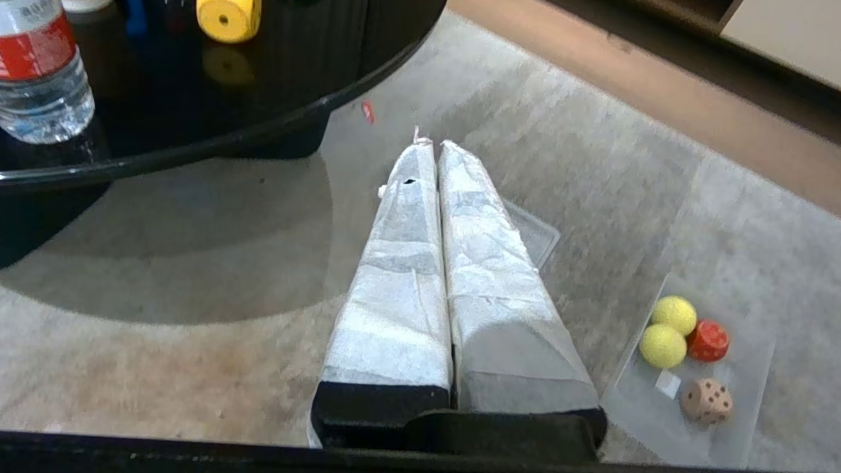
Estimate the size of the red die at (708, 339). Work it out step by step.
True span ≈ 6.3 cm
Endpoints: (708, 320), (708, 361)
Apparent span = 361 − 320 = 41 px
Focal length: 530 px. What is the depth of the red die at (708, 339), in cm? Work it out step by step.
Depth = focal length × true span ÷ apparent span = 530 × 6.3 ÷ 41 = 81.4 cm
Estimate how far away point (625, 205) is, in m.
1.073
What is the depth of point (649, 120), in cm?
128.4
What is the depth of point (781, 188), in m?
1.190
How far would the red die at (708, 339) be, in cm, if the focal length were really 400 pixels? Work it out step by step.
Depth = focal length × true span ÷ apparent span = 400 × 6.3 ÷ 41 = 61.5 cm
